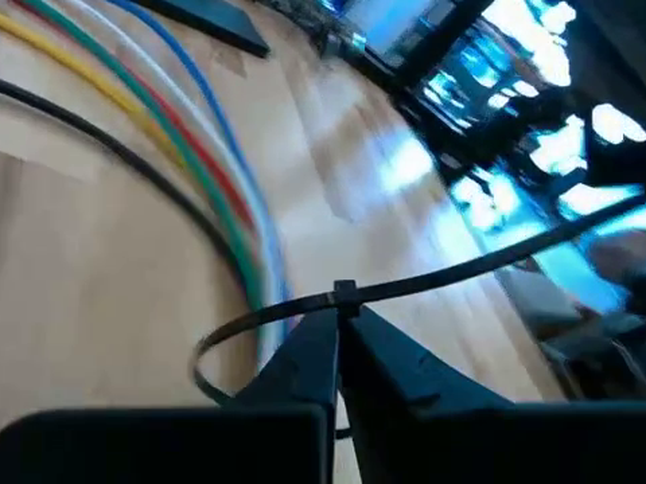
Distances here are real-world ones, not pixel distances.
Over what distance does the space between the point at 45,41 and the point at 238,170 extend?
0.324 ft

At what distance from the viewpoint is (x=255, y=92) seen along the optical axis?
29.8 centimetres

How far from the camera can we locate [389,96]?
58.6 cm

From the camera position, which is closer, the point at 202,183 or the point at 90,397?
the point at 90,397

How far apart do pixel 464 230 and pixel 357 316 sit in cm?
37.0

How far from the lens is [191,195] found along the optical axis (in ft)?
0.61

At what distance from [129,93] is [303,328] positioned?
0.17 m

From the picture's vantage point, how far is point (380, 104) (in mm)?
524

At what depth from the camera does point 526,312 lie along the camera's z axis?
0.40 metres

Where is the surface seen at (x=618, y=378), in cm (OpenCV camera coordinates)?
(22.6, 10.5, 34.0)

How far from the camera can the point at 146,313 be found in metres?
0.14

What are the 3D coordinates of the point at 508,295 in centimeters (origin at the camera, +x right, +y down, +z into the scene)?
(16.7, 4.8, 40.1)

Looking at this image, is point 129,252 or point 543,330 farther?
point 543,330

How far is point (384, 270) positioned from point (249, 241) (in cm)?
10.3

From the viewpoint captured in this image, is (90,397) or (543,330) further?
(543,330)

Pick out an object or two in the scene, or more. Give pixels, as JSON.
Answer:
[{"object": "black ziptie", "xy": [290, 308]}]

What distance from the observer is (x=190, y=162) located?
198mm

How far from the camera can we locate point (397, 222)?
1.080ft
